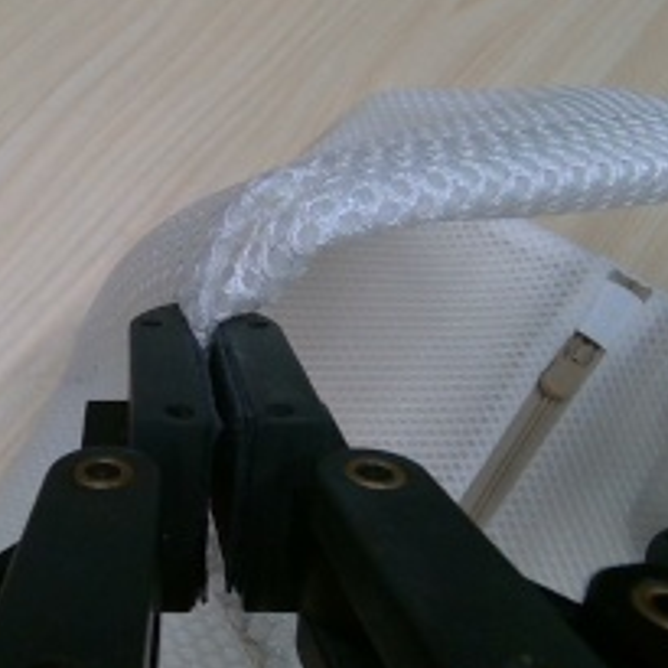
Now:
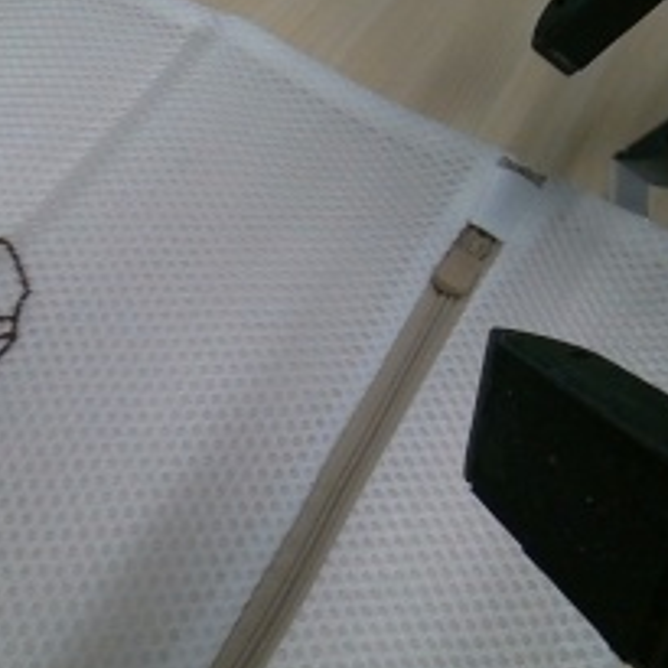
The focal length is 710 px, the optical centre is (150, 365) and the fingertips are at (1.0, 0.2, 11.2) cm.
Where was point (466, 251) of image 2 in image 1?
[571, 359]
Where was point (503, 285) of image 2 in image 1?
[600, 389]
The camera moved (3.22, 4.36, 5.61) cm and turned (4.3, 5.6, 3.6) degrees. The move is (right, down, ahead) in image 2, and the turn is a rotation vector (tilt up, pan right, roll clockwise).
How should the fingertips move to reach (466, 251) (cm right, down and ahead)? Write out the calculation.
Same point in image 1: (571, 359)
Lens distortion: small
Corrected for the turn = (571, 359) rotated by (-4.3, -5.6, -3.6) degrees = (483, 388)
Parallax in y = 388 - 251 = 137 px
Pixels from centre = 388 - 365 = 23 px
Depth = (focal length * move down - pixels from centre * move ahead) / parallax = (710 * 4.36 - 23 * 5.61) / 137 = (3095.6 - 129.03) / 137 = 2966.57 / 137 = 21.7 cm
Right of the camera = (x - centre x) * depth / focal length = (466 - 150) * 21.7 / 710 = 9.7 cm
Down from the camera = (y - centre y) * depth / focal length = (251 - 365) * 21.7 / 710 = -3.5 cm
Offset = (right, down, depth) - fingertips = (9.7, -3.5, 21.7) - (1.0, 0.2, 11.2) = (8.7, -3.7, 10.5) cm
Would closing now pinch that exact spot? no
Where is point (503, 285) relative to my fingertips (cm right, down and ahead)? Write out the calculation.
Same point in image 1: (600, 389)
Lens distortion: small
Corrected for the turn = (600, 389) rotated by (-4.3, -5.6, -3.6) degrees = (512, 415)
Parallax in y = 415 - 285 = 130 px
Pixels from centre = 415 - 365 = 50 px
Depth = (focal length * move down - pixels from centre * move ahead) / parallax = (710 * 4.36 - 50 * 5.61) / 130 = (3095.6 - 280.5) / 130 = 2815.1 / 130 = 21.7 cm
Right of the camera = (x - centre x) * depth / focal length = (503 - 150) * 21.7 / 710 = 10.8 cm
Down from the camera = (y - centre y) * depth / focal length = (285 - 365) * 21.7 / 710 = -2.4 cm
Offset = (right, down, depth) - fingertips = (10.8, -2.4, 21.7) - (1.0, 0.2, 11.2) = (9.8, -2.6, 10.5) cm
Would closing now pinch that exact spot? no
